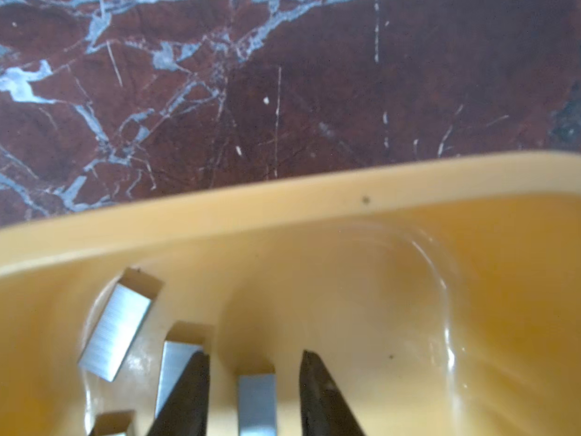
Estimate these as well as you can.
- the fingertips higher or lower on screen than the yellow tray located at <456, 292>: lower
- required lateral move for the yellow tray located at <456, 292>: right
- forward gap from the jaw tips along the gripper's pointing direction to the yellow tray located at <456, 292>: 0.020 m
